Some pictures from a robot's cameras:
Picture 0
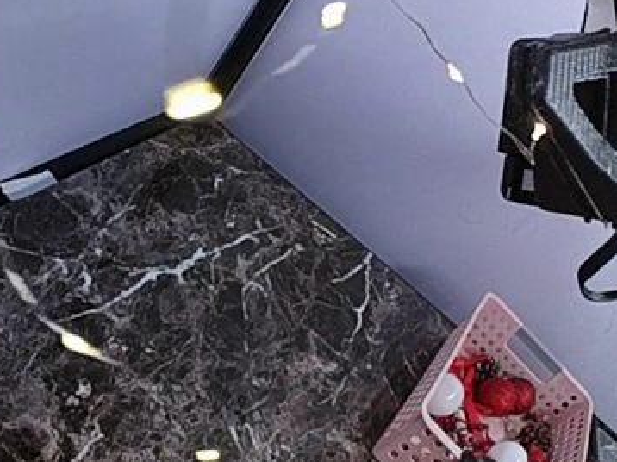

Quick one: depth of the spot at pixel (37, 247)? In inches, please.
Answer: About 18.5in
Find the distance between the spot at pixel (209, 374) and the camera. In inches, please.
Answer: About 19.3in
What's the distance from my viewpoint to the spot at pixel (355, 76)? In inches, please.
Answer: About 31.0in
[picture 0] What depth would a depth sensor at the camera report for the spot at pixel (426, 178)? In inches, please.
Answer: About 31.8in
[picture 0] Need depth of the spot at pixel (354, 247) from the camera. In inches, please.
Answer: About 30.6in
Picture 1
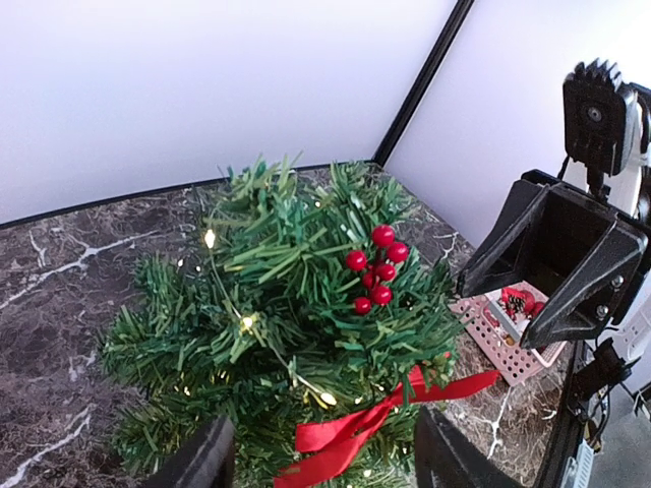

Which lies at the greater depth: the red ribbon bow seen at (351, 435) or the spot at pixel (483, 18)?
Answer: The spot at pixel (483, 18)
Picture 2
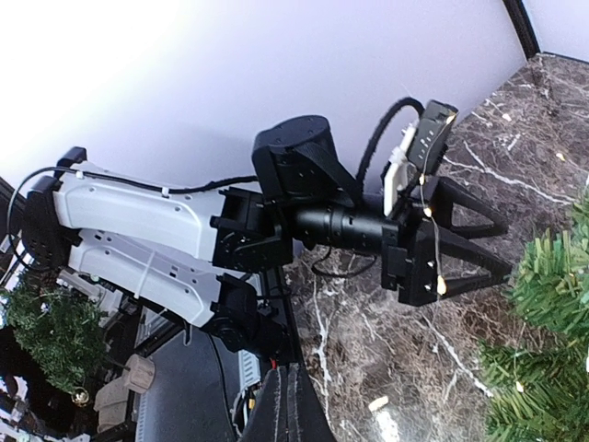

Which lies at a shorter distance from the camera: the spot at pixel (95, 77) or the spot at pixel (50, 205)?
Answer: The spot at pixel (50, 205)
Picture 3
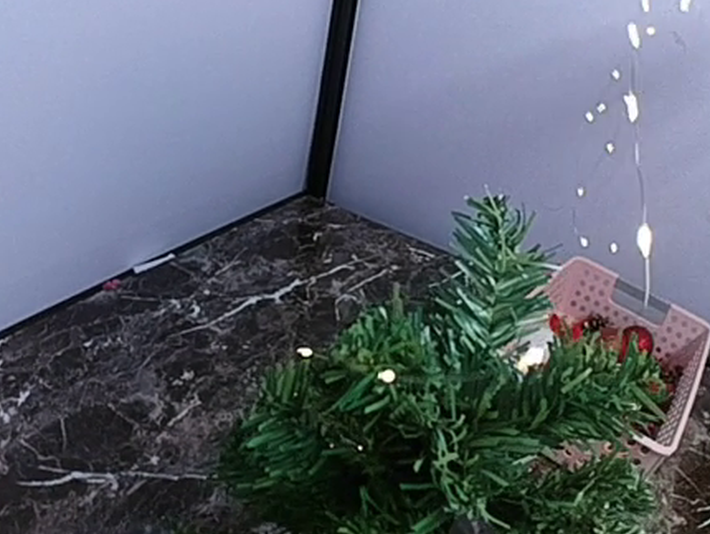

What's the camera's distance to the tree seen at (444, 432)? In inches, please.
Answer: About 6.9in
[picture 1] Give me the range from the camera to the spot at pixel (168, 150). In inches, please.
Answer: About 20.0in
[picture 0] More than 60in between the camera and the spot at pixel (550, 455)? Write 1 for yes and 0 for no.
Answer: 0
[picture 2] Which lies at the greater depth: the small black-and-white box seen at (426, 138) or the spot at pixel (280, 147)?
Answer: The spot at pixel (280, 147)
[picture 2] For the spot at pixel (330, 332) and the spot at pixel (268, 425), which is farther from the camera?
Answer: The spot at pixel (330, 332)
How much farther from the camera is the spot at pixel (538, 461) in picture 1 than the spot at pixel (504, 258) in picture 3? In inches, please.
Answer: 5.9in
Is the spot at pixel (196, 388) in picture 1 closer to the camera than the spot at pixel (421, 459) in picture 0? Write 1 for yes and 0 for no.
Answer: 1
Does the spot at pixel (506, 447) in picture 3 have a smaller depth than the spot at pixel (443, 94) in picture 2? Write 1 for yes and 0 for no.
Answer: 1
